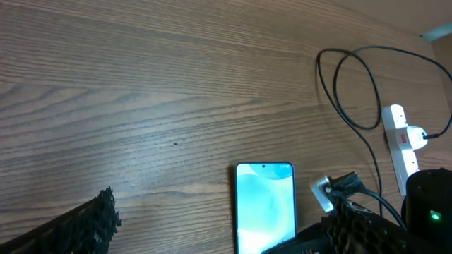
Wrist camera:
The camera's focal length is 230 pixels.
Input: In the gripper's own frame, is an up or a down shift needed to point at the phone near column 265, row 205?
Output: Down
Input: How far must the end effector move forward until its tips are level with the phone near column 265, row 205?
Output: 160 mm
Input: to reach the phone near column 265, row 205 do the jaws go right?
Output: Yes
